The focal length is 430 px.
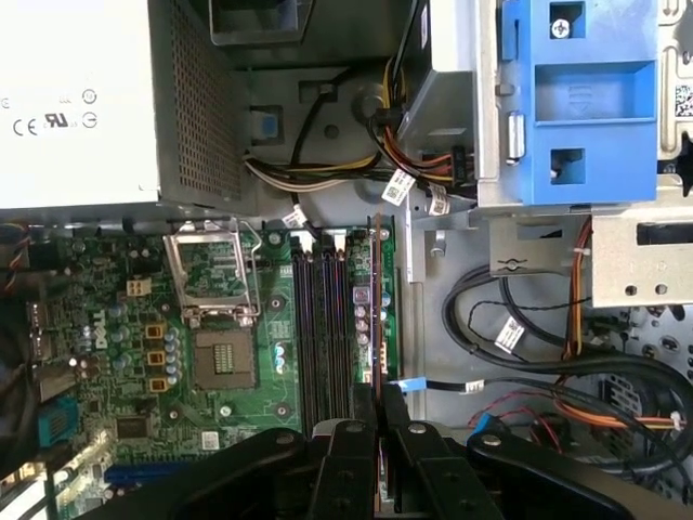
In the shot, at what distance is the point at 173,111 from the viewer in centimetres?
15.6

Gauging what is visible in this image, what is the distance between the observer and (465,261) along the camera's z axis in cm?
30.1

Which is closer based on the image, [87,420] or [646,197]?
[646,197]

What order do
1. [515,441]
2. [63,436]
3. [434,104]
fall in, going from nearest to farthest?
1. [515,441]
2. [434,104]
3. [63,436]

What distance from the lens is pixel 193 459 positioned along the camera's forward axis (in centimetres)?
29.8

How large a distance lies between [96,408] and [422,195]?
26.8 centimetres

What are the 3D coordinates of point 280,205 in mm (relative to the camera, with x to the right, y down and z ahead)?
(-45, -41, 294)

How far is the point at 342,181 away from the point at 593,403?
0.21 meters

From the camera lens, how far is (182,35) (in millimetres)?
166

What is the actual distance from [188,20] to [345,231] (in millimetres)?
150

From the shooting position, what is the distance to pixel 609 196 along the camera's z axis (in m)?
0.13

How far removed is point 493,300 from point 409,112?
6.42 inches

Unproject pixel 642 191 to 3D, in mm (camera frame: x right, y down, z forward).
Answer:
(91, -23, 130)

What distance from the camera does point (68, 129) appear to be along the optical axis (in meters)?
0.14

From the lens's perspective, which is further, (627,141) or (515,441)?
(627,141)

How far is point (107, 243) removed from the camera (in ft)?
0.94

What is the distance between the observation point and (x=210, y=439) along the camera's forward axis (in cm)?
29.7

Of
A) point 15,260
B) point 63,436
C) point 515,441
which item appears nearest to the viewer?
point 515,441

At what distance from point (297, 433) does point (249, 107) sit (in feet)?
0.77

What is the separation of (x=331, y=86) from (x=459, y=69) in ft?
0.54

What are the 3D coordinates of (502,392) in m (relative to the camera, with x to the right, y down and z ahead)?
(0.112, 0.092, 0.308)

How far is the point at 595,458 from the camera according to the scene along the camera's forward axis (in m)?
0.27

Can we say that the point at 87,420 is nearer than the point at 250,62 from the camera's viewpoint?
No
